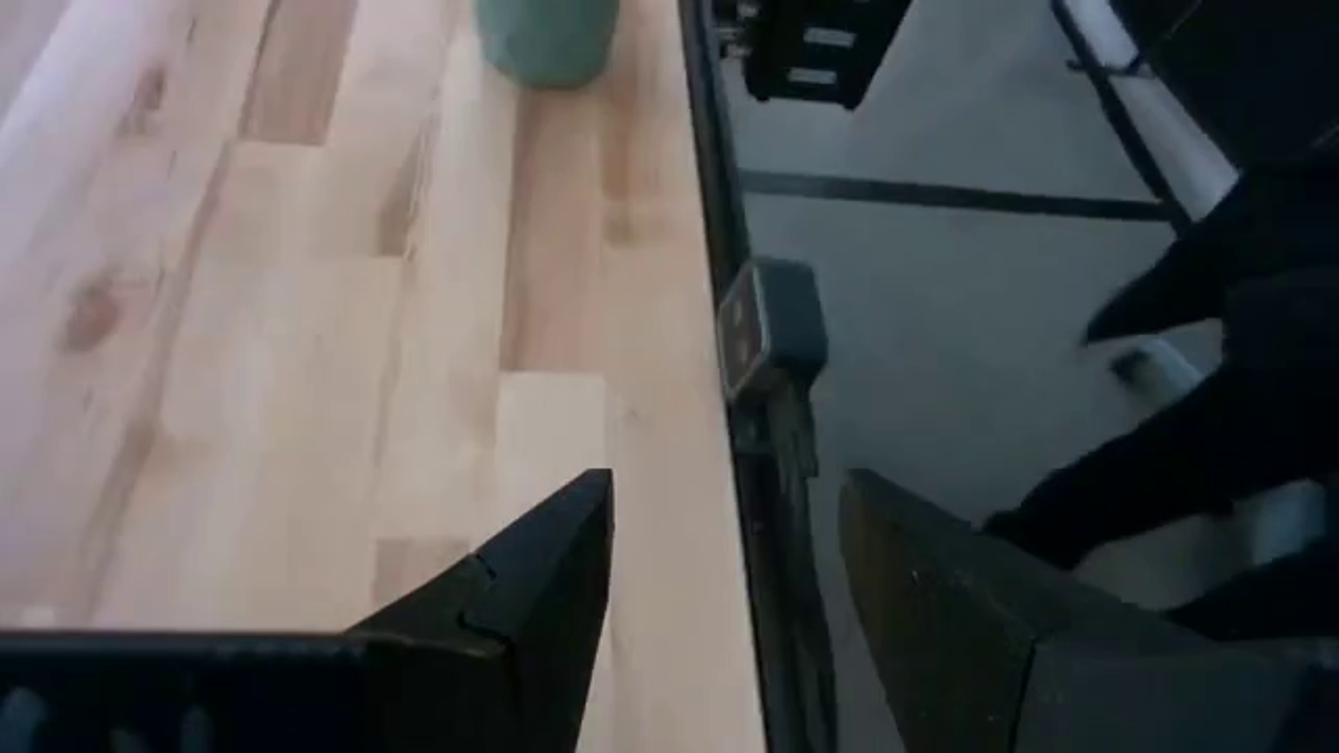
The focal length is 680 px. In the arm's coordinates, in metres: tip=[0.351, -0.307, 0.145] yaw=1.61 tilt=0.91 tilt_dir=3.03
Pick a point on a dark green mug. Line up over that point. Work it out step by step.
Dark green mug: pixel (547, 38)
Going straight down, the gripper lands at: (624, 657)
Gap right in the image ≈ -0.056 m
Gap up in the image ≈ 0.284 m
Image right, in the arm's axes = (cos(yaw), sin(yaw)) = (cos(1.61), sin(1.61)) = (-0.039, 0.999)
Image up, in the arm's axes = (-sin(yaw), cos(yaw)) = (-0.999, -0.039)
Move = gap right * image right + gap up * image up = -0.056 * (-0.039, 0.999) + 0.284 * (-0.999, -0.039) = (-0.282, -0.067) m
New position = tip + move = (0.351, -0.307) + (-0.282, -0.067) = (0.069, -0.374) m
Distance to move = sqrt((-0.282)^2 + (-0.067)^2) = 0.290 m
Lined up to begin with (within 0.02 m)? 0.290 >= 0.02, so no
